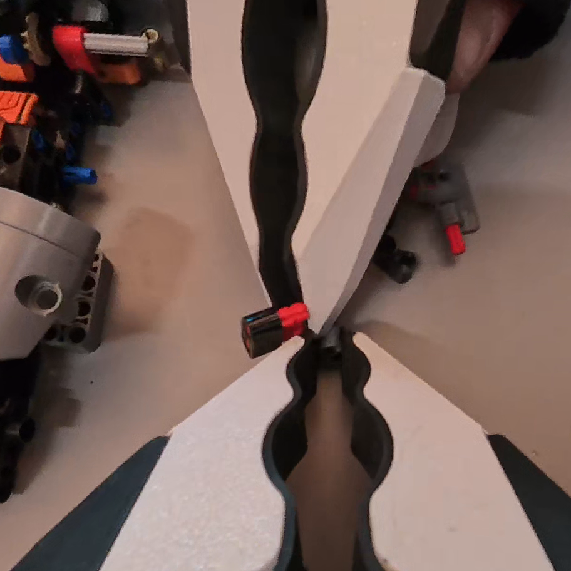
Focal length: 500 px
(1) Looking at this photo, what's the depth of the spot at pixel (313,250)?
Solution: Close to 120 mm.
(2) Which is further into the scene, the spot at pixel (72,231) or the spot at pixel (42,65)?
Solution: The spot at pixel (42,65) lies farther out.
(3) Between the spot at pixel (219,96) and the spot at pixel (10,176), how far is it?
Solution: approx 64 mm
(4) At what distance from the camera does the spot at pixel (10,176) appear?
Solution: 152 mm from the camera.
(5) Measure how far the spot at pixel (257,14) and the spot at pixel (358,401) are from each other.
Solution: They're about 86 mm apart.
